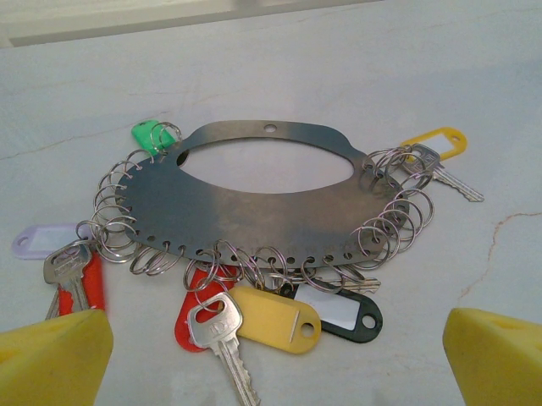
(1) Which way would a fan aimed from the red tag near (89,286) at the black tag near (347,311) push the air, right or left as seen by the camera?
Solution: Right.
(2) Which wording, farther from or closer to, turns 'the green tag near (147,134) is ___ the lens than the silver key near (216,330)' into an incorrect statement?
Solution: Closer to.
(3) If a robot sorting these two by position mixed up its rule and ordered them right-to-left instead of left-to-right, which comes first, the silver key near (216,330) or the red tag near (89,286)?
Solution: The silver key.
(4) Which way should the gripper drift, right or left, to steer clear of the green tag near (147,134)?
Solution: Right.
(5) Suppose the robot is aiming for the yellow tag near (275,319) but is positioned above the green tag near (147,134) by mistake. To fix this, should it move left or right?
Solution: Right.
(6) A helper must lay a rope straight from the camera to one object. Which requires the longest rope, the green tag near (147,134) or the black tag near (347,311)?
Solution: The green tag.
